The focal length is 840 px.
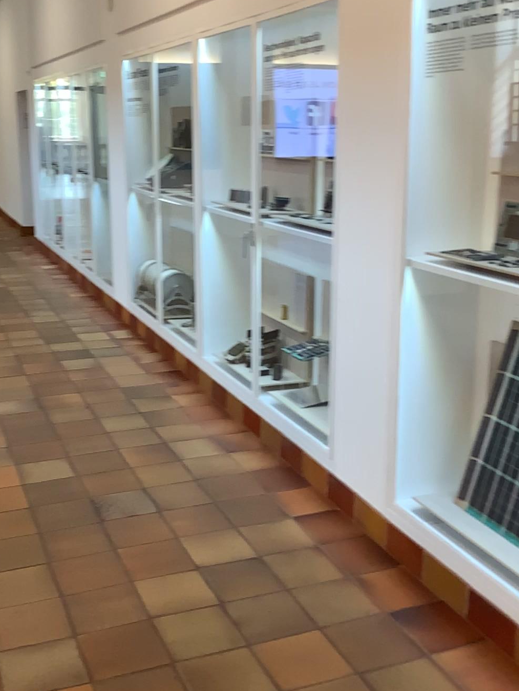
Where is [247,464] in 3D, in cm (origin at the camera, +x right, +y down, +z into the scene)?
(-6, 57, 411)

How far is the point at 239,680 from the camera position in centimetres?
255

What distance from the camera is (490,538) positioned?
2.90 meters

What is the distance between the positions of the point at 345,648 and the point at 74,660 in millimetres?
846

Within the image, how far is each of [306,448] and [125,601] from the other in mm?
1320

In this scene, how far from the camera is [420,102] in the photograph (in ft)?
9.88

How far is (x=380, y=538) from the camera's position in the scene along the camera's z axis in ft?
11.0

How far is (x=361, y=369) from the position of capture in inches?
133

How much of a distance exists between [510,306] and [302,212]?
5.59 feet

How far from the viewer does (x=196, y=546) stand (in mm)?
3323

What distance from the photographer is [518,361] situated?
118 inches

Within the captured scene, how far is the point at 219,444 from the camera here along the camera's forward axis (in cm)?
434

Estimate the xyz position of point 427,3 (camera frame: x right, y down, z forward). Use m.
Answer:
(0.61, -1.23, 2.96)

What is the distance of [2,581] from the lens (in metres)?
3.03

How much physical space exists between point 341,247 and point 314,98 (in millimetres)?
1419

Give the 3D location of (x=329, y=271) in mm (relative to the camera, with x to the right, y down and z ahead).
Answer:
(292, -309, 3469)

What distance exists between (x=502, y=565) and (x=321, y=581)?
645 mm

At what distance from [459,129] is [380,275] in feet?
2.04
